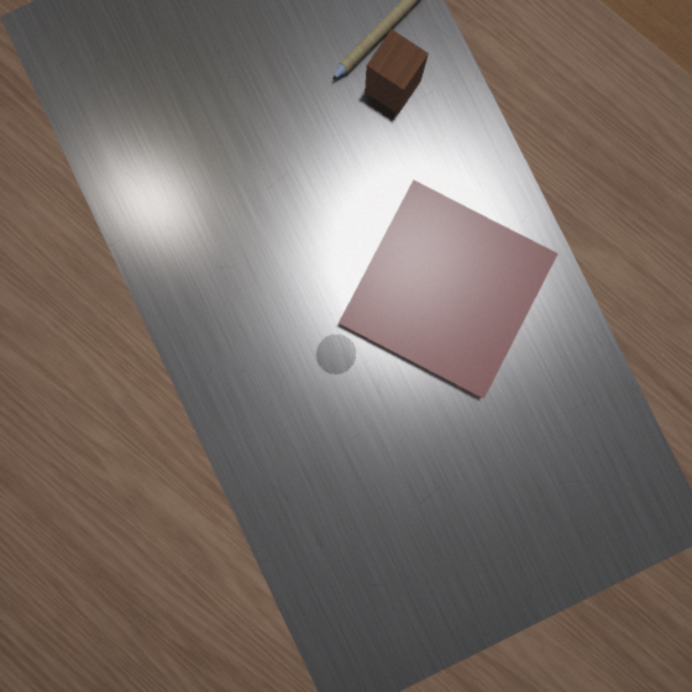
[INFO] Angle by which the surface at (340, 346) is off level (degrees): 0°
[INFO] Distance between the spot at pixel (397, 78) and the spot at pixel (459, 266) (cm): 11.9 centimetres
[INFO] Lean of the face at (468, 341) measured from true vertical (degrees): 90°
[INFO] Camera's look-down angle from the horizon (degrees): 88°
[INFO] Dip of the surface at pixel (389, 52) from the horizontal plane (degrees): 0°
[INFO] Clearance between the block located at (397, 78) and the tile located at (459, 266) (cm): 4.7 centimetres
